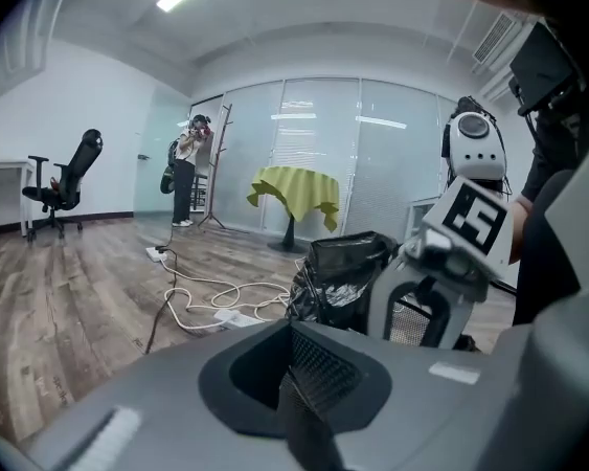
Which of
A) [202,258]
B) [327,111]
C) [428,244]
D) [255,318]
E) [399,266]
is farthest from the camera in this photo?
[327,111]

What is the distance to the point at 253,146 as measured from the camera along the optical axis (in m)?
2.195

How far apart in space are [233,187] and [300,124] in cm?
137.7

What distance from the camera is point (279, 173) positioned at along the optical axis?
1.228 m

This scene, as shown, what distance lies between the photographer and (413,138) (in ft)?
5.241

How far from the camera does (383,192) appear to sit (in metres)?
1.805

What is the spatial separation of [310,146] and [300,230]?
116.2 centimetres

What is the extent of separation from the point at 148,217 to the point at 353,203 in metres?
3.291

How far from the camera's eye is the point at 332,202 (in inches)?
53.58

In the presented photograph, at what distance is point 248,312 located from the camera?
1.742 feet

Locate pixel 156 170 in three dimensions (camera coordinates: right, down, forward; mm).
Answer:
(-2521, -1251, 2216)

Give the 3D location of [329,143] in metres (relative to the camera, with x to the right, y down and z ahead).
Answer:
(0.461, -1.209, 1.918)

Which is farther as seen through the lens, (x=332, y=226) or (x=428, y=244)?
(x=332, y=226)

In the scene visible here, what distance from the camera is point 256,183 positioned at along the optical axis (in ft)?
4.354

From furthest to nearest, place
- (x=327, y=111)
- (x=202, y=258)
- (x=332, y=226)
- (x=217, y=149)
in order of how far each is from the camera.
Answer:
1. (x=217, y=149)
2. (x=327, y=111)
3. (x=332, y=226)
4. (x=202, y=258)

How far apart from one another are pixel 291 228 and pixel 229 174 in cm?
149.7

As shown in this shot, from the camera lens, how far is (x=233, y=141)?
7.468 feet

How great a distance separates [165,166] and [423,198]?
4.218 meters

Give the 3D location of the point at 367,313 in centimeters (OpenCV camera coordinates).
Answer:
(7.3, 7.6, 13.9)

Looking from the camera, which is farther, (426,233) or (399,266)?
(399,266)

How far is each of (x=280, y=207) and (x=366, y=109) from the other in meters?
1.807

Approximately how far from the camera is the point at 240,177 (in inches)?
90.63

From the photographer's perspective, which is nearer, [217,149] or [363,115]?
[363,115]
